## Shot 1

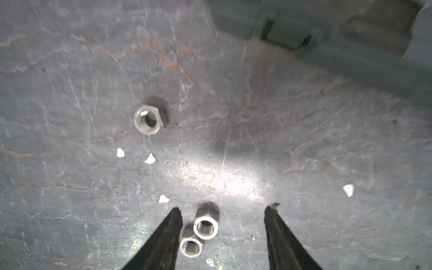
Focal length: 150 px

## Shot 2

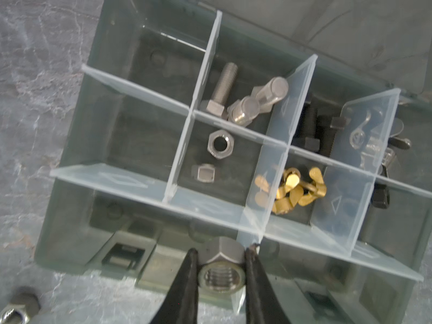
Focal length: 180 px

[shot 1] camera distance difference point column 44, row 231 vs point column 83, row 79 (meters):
0.033
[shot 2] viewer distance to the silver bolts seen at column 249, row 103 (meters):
0.129
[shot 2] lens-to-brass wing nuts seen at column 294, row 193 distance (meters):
0.179
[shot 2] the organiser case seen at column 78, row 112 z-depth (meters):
0.126
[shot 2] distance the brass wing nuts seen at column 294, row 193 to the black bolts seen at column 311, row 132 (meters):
0.057
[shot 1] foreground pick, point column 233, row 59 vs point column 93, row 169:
point column 233, row 59
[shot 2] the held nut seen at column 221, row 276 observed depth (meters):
0.095
